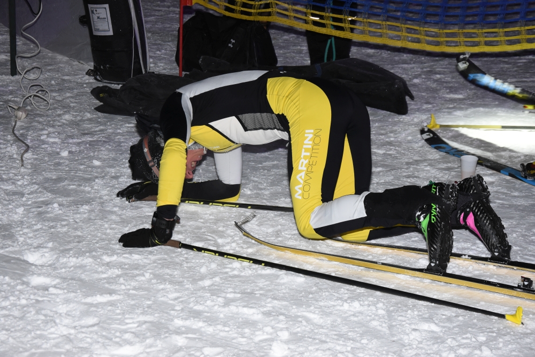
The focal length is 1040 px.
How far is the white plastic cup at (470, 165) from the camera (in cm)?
700.8
